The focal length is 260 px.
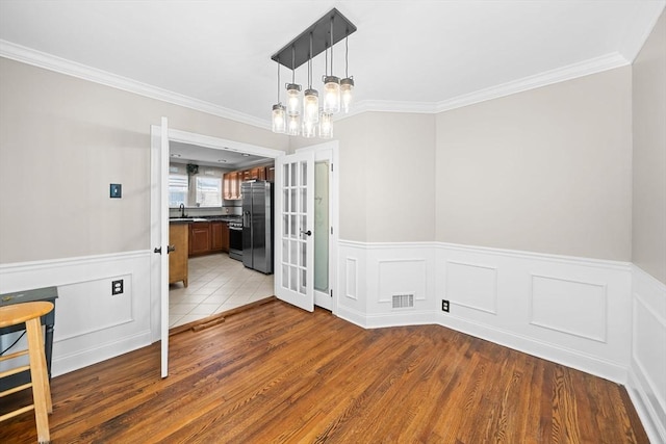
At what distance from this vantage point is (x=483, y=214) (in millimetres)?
2607

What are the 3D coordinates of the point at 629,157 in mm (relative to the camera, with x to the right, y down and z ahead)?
(2205, -481, 1924)

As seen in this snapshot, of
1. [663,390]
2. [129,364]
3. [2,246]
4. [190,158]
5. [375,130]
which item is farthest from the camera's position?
[190,158]

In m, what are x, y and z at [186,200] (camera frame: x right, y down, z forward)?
(-3.90, -0.58, 6.89)

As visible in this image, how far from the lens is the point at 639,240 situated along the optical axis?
1.77 m

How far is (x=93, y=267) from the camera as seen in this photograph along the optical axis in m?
2.19

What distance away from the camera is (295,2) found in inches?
57.1

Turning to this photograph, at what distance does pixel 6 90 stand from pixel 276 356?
9.25ft

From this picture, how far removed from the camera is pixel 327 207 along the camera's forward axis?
332 centimetres

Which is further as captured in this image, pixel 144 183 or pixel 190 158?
pixel 190 158

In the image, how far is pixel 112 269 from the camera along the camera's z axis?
229cm

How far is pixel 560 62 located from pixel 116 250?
406 cm

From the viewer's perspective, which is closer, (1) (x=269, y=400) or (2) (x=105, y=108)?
(1) (x=269, y=400)

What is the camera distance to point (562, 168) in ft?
7.14

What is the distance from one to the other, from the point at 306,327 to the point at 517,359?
1.99 m

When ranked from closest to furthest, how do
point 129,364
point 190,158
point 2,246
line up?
1. point 2,246
2. point 129,364
3. point 190,158

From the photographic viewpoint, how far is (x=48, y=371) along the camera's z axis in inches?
67.1

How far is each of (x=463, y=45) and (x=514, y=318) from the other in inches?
93.3

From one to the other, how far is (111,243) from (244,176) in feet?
14.8

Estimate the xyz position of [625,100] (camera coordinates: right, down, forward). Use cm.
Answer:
(219, -91, 193)

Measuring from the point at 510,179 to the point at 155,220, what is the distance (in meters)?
3.42

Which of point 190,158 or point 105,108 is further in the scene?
point 190,158

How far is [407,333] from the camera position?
271 cm
